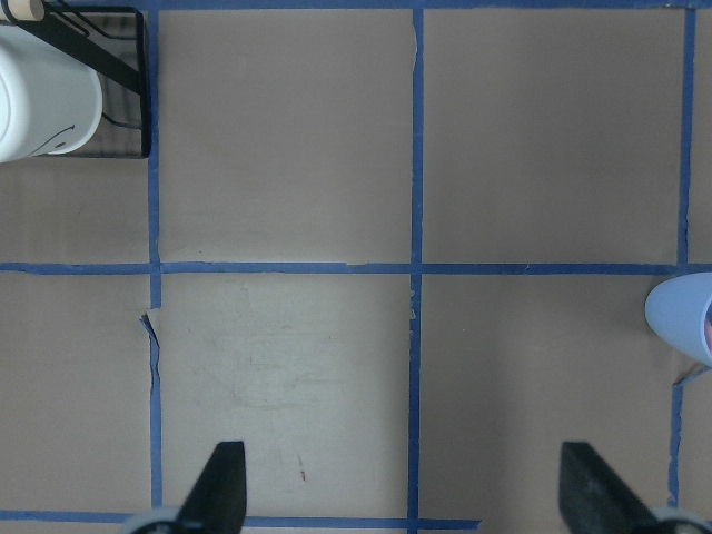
end effector tip to the cup at pixel (682, 316) distance (mm): 337
